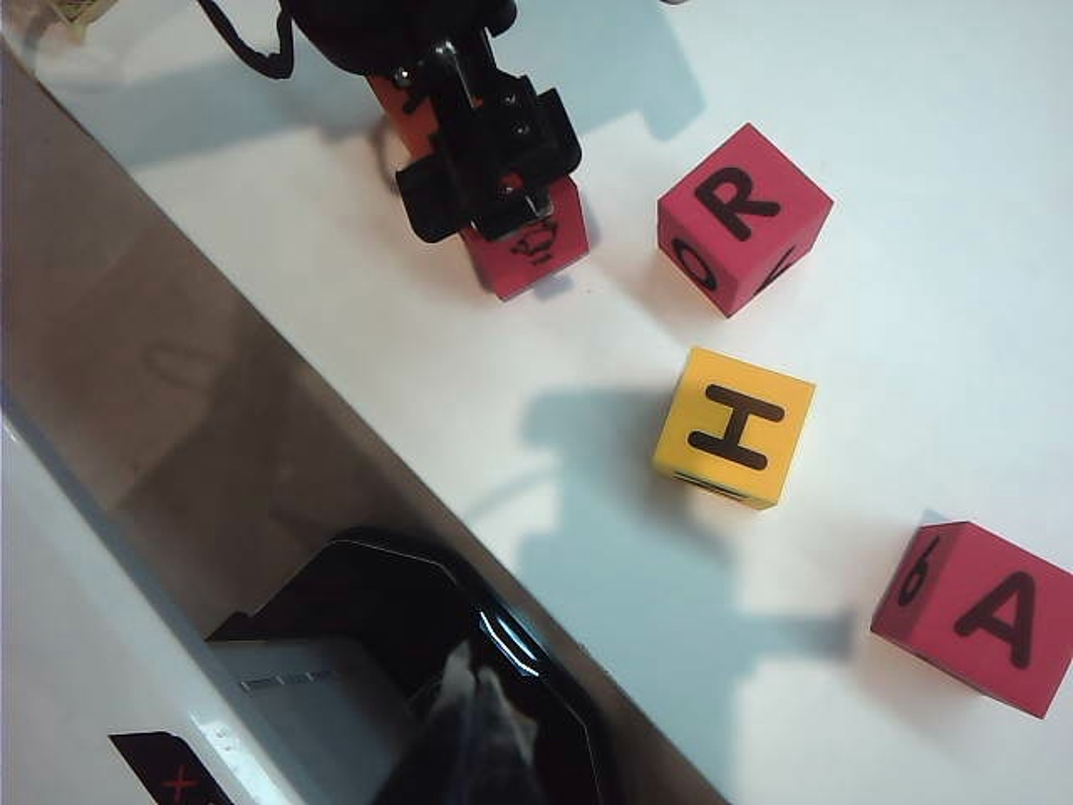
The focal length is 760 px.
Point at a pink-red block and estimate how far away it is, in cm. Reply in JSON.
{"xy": [549, 244], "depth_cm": 34.1}
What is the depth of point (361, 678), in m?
0.922
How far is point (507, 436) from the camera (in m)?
0.363
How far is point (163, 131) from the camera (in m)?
0.421
